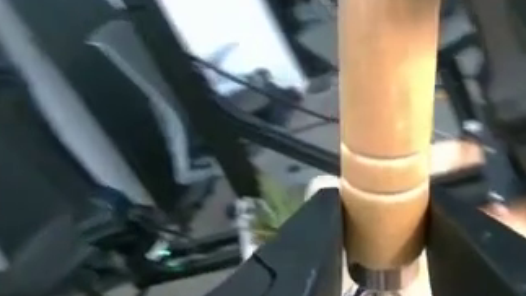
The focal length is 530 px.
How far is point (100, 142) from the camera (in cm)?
249.2
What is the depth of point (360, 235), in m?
0.099
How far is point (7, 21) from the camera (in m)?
2.517
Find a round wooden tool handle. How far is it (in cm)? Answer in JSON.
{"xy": [386, 5], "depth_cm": 8.3}
